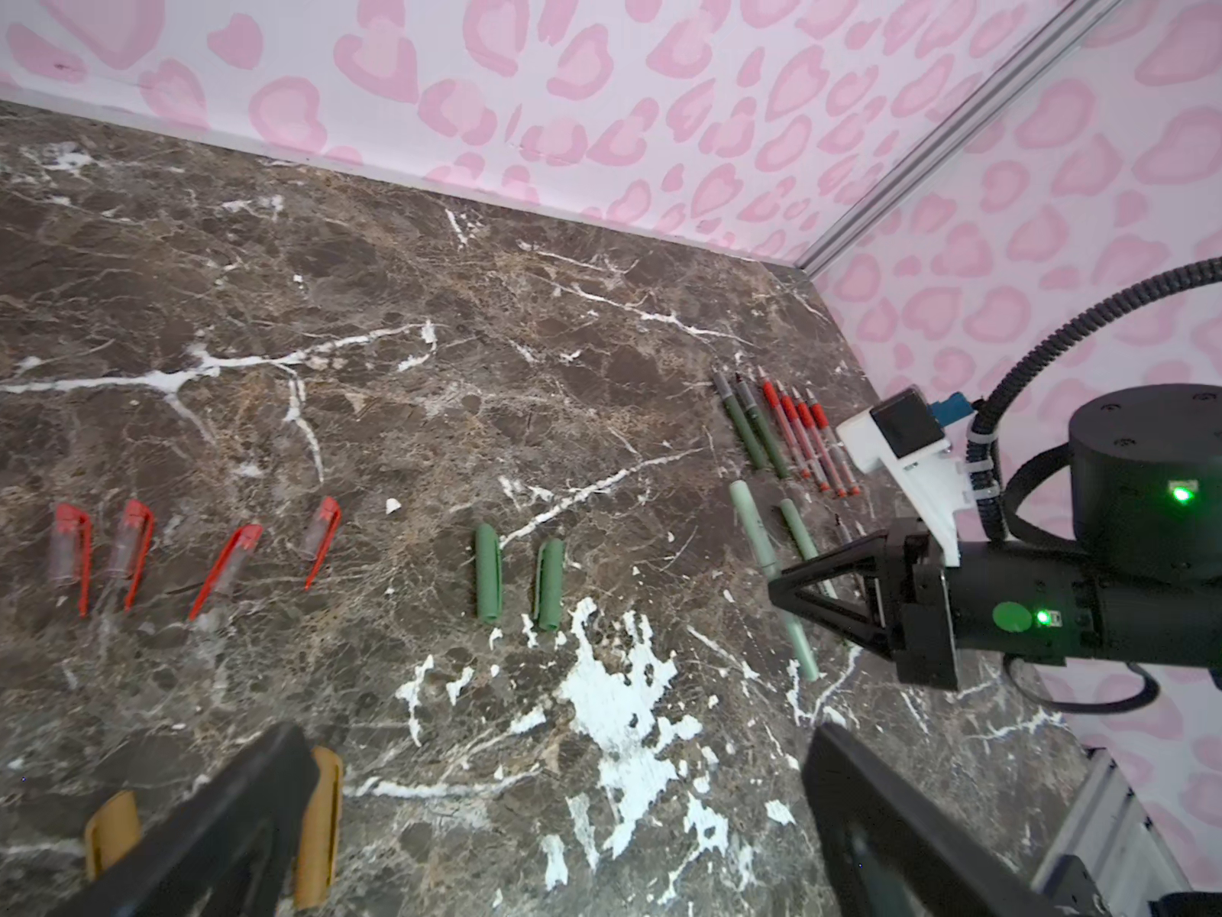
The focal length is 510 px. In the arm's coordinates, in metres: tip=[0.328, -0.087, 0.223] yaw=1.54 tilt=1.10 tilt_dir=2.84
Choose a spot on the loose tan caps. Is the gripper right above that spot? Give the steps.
Loose tan caps: pixel (318, 826)
Where the gripper would land: (344, 791)
Gap right in the picture ≈ -0.011 m
Gap up in the picture ≈ -0.013 m
Picture right, in the arm's axes = (cos(yaw), sin(yaw)) = (cos(1.54), sin(1.54)) = (0.031, 1.000)
Picture up, in the arm's axes = (-sin(yaw), cos(yaw)) = (-1.000, 0.031)
Move = gap right · picture right + gap up · picture up = -0.011 · (0.031, 1.000) + (-0.013) · (-1.000, 0.031) = (0.013, -0.011) m
New position = tip + move = (0.328, -0.087) + (0.013, -0.011) = (0.341, -0.098) m
Distance to move = √(0.013² + (-0.011)²) = 0.017 m
Lined up (within 0.02 m)? 0.017 < 0.02, so yes
